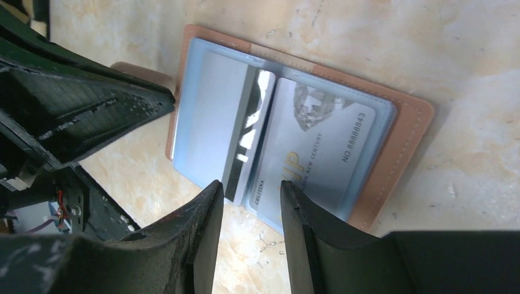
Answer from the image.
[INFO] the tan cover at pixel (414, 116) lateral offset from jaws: 7 cm to the right
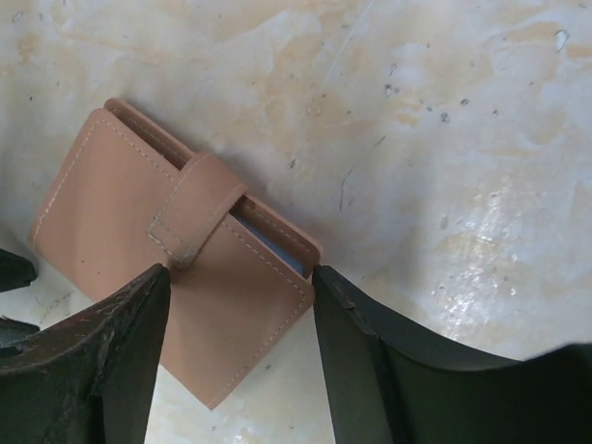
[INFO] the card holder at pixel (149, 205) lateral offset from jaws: 3 cm to the left
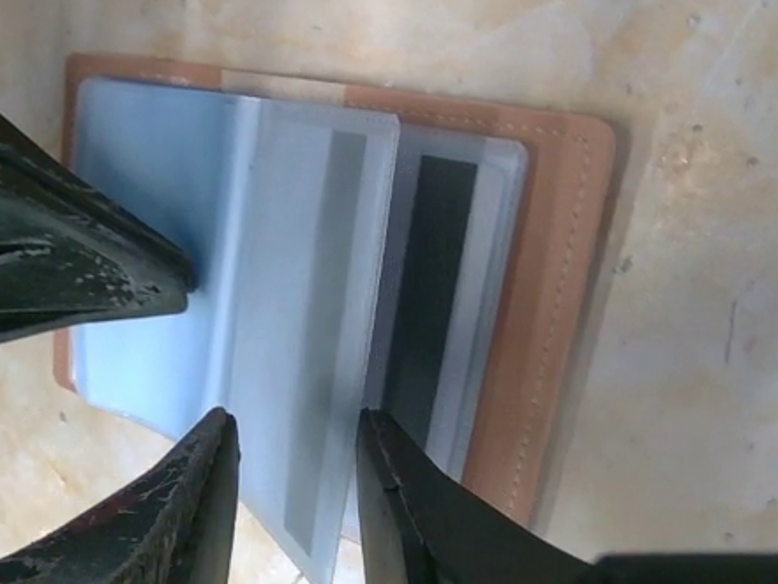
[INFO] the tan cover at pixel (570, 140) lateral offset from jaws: 5 cm to the right
